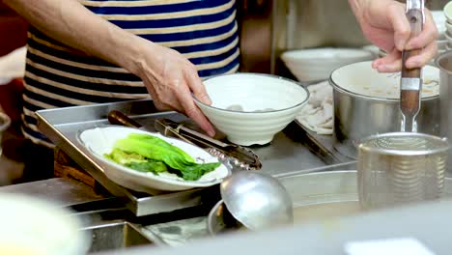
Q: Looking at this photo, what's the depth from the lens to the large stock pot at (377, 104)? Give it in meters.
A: 2.11 m
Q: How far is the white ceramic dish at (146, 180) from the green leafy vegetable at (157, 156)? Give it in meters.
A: 0.08 m
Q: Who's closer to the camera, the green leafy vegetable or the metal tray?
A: the green leafy vegetable
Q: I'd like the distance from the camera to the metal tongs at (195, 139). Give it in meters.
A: 2.17 m
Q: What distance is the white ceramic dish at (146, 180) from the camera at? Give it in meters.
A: 1.92 m
